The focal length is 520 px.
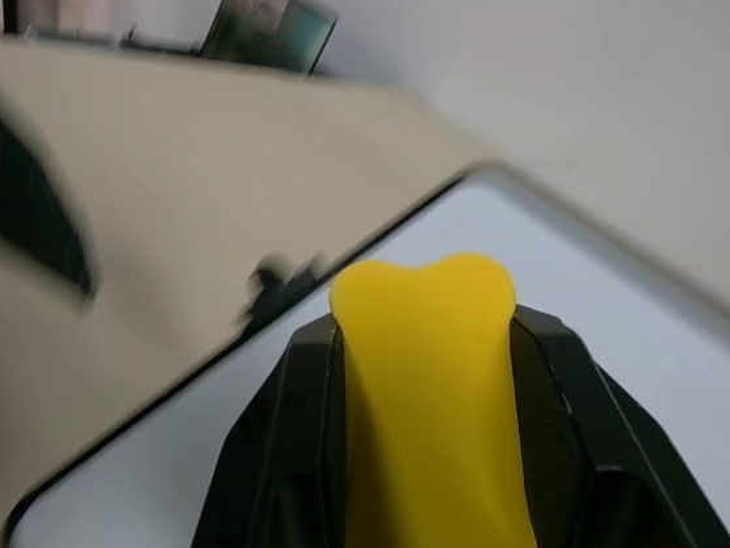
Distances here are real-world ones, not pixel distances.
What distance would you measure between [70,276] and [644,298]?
164 mm

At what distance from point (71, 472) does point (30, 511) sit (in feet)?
0.051

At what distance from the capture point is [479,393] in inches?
3.43

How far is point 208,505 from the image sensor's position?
60mm

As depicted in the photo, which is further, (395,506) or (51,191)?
(51,191)

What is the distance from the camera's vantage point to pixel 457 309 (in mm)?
93

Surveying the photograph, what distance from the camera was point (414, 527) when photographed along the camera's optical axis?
0.080 metres

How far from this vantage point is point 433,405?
3.42 inches

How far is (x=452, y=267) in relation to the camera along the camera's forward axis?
96 mm

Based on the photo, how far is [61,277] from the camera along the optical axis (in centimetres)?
14.0

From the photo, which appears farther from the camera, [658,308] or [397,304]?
[658,308]

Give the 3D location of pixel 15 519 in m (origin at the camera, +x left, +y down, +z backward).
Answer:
(0.112, 0.079, -0.164)

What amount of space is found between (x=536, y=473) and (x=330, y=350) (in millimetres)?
36

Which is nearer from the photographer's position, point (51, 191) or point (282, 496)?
point (282, 496)

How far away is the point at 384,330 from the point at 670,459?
0.156 feet

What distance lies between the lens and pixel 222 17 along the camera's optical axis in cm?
85.4

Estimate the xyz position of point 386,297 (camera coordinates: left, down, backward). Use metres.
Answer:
(-0.004, 0.004, -0.096)

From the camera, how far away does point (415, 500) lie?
0.081 metres

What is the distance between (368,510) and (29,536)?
137 mm

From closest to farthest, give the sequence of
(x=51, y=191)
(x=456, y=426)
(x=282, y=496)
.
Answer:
(x=282, y=496) → (x=456, y=426) → (x=51, y=191)

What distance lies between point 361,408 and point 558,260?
0.346ft

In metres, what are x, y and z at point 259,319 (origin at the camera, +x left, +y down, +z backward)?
(0.037, 0.016, -0.181)

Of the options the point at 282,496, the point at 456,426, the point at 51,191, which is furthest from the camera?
the point at 51,191
